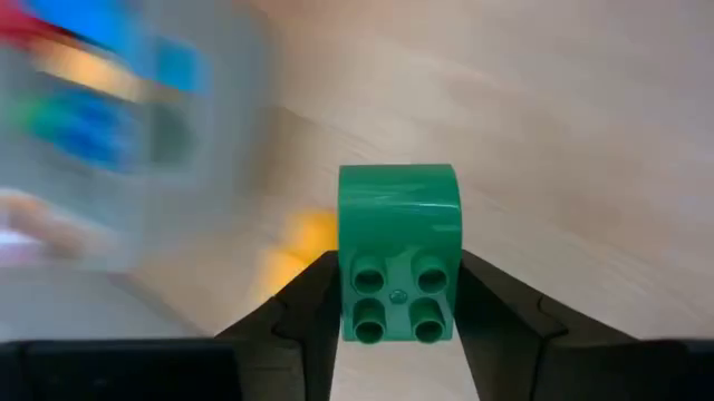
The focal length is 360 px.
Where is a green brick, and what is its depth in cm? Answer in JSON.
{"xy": [398, 252], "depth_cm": 9.1}
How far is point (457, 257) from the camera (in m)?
0.09
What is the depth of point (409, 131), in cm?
16.9
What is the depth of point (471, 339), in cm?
8.7
